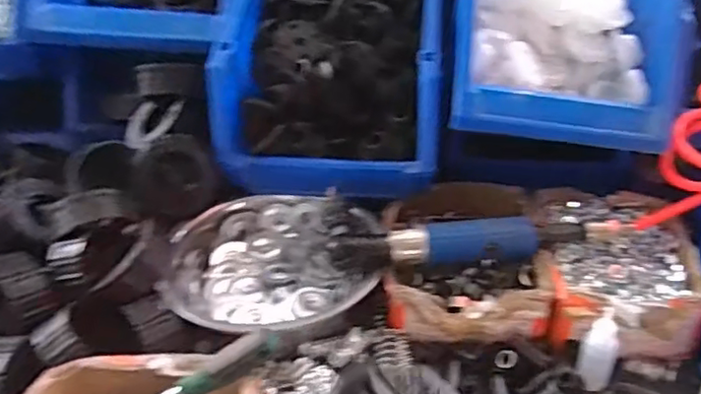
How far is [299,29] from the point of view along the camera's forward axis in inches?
23.91

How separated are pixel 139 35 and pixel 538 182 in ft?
1.459

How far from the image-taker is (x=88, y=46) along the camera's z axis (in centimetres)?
69.5

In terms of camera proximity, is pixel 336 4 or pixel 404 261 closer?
pixel 404 261

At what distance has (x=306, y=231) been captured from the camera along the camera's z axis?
1.933ft

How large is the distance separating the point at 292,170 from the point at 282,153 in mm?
20

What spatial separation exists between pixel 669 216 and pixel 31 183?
576mm

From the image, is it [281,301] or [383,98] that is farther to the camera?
[383,98]

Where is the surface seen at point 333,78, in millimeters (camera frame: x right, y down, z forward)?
(-13, -113, 605)

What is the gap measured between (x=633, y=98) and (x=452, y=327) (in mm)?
274

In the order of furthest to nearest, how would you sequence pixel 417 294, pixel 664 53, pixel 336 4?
1. pixel 336 4
2. pixel 664 53
3. pixel 417 294

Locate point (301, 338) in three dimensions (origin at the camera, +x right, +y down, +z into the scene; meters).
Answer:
(-0.035, 0.111, 0.492)

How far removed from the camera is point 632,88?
0.550 m

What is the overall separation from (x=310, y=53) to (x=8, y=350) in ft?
1.132

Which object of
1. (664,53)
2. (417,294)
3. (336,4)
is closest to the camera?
(417,294)

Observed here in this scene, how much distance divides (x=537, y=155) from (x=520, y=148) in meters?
0.020

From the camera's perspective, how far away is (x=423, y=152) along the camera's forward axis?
0.560 metres

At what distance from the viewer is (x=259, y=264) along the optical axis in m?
0.572

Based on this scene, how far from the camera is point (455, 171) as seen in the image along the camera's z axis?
669mm

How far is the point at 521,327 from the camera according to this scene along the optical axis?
0.496 m

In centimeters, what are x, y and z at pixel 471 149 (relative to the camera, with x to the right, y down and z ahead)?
(13.3, -5.1, 66.1)

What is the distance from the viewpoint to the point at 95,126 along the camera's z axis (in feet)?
2.393

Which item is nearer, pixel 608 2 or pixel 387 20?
pixel 608 2
